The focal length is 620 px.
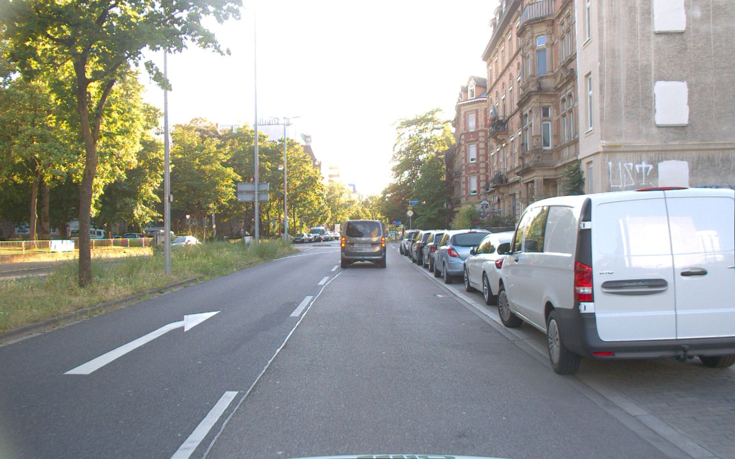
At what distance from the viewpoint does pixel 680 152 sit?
25450 mm

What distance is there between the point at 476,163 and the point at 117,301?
2474 inches

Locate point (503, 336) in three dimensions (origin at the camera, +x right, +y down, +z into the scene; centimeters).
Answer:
(191, 154, 904)

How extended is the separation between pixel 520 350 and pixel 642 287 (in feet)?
7.81

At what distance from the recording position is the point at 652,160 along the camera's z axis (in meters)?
25.5

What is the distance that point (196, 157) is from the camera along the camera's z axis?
204ft

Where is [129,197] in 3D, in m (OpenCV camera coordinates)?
(-20.61, -2.32, 52.15)

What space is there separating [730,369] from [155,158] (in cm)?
5229

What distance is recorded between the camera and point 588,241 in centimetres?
594

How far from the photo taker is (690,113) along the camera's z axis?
25.5m

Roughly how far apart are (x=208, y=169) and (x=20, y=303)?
178 feet

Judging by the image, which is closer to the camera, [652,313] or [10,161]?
[652,313]

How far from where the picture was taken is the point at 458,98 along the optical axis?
79.3 m

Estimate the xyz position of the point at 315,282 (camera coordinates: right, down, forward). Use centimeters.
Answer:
(-166, 155, 1763)

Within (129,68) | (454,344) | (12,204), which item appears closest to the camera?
(454,344)

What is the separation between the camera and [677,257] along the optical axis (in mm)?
5850

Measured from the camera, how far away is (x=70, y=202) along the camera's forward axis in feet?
159

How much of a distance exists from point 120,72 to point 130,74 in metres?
0.57

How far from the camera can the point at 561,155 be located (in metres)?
32.0

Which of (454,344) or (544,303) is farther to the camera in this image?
(454,344)

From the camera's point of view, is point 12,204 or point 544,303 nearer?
point 544,303

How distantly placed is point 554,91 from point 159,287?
24483mm

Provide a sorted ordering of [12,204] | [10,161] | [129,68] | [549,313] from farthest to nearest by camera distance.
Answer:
[12,204] > [10,161] > [129,68] > [549,313]
